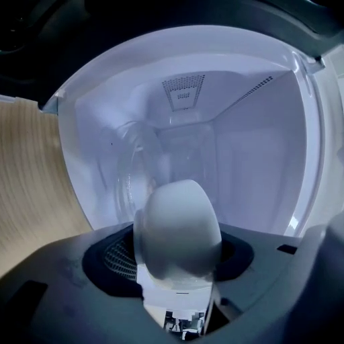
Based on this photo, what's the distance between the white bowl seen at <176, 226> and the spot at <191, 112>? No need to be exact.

24 centimetres

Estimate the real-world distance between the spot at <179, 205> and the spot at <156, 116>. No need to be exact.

18 centimetres

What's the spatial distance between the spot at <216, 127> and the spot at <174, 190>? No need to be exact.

25 centimetres

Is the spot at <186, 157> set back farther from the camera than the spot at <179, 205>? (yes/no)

Yes

